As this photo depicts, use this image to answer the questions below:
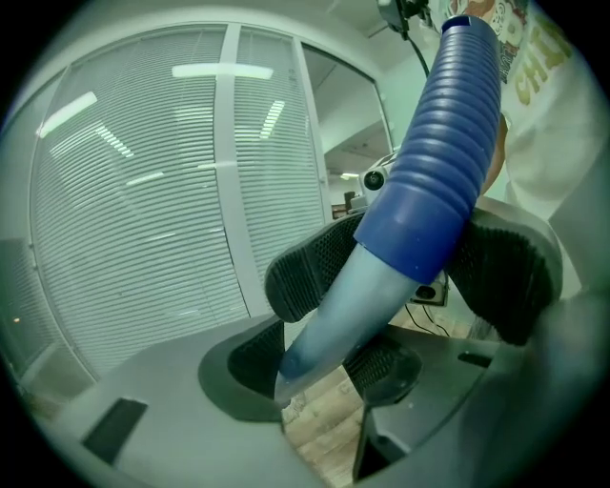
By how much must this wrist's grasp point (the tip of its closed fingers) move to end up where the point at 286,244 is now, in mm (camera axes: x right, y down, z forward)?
(-115, -51, 562)

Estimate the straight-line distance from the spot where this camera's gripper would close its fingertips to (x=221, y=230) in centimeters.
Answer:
56.2

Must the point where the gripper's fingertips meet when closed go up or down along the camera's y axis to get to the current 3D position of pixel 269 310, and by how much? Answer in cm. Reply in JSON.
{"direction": "down", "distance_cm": 27.5}

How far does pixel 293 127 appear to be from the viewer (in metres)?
0.612

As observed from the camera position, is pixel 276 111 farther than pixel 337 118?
No

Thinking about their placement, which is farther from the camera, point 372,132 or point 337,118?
point 337,118

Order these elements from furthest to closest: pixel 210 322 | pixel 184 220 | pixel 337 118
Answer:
pixel 337 118 → pixel 210 322 → pixel 184 220

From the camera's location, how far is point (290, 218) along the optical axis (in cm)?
66.9

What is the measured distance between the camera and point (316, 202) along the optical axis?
28.70 inches

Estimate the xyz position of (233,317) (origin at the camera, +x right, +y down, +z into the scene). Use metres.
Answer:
(-0.352, 0.343, 0.579)

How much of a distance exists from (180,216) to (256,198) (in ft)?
1.043

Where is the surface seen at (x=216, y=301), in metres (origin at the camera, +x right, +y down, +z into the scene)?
(-0.401, 0.252, 0.540)

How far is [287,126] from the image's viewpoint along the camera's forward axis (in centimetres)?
59.8

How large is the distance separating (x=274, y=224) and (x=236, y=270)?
0.258 metres

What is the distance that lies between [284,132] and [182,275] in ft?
2.602

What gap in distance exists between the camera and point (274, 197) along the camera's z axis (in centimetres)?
62.0

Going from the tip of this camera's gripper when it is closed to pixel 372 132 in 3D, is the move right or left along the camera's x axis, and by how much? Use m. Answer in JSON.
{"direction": "right", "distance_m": 0.969}

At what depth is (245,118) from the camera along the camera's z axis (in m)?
0.498

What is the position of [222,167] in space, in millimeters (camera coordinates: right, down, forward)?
(-351, -312, 492)

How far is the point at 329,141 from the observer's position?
2.397m

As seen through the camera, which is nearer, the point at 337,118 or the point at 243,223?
the point at 243,223

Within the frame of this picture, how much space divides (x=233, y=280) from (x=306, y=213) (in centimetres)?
46.5

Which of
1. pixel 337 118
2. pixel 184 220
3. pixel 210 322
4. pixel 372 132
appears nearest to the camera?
pixel 184 220

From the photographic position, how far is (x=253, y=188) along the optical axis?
569mm

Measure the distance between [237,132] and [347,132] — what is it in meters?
2.231

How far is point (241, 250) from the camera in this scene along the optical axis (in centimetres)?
57.2

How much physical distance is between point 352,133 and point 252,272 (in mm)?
2486
